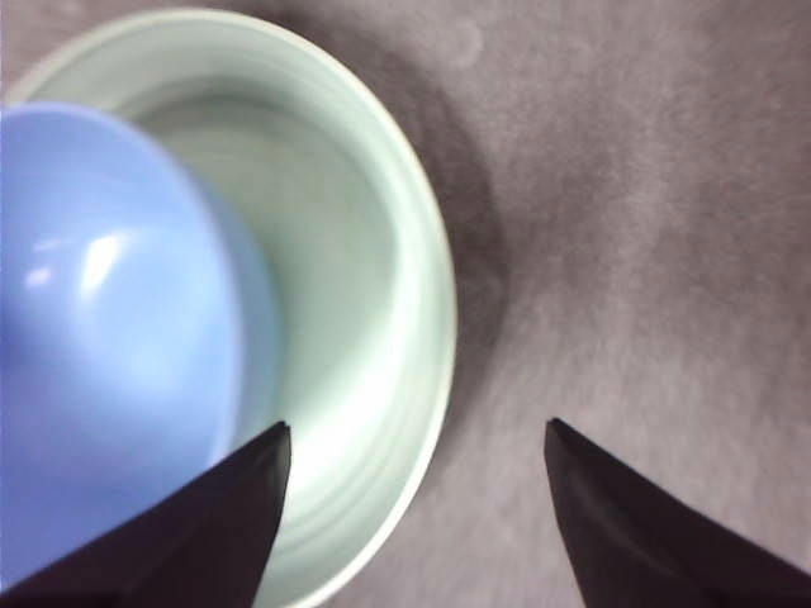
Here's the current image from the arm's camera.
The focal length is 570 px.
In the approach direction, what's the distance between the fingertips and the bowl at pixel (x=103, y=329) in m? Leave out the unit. 0.096
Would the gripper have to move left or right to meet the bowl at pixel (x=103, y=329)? left
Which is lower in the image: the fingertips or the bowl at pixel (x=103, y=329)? the fingertips
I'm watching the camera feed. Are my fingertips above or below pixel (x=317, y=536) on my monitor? above
